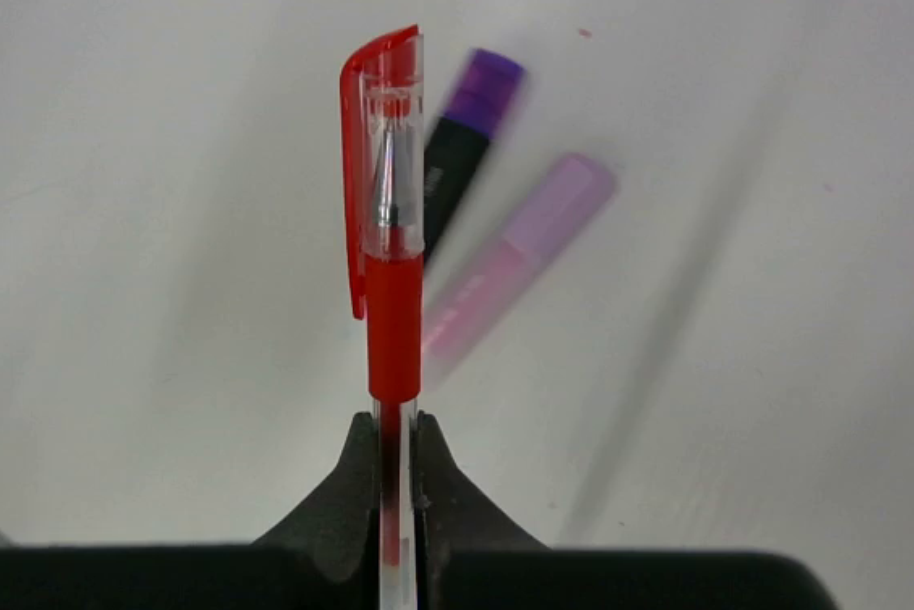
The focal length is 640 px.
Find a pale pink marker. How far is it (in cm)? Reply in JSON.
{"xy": [578, 185], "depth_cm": 24.5}
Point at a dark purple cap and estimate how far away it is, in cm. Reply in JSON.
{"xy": [484, 93], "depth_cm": 25.9}
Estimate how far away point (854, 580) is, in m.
0.222
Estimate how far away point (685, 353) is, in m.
0.243
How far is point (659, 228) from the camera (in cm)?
24.9
